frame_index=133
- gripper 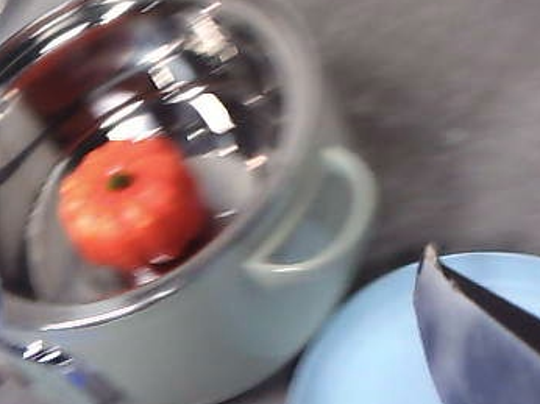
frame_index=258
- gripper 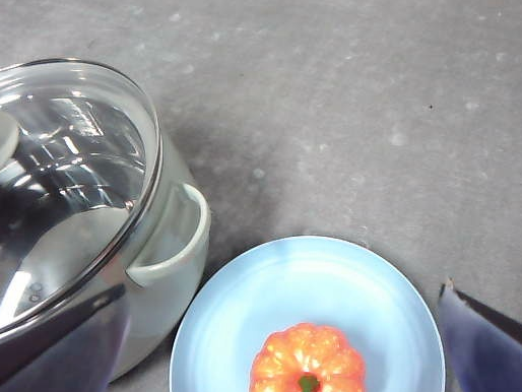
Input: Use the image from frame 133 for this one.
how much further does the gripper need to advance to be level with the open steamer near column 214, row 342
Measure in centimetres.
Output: Around 15.9 cm
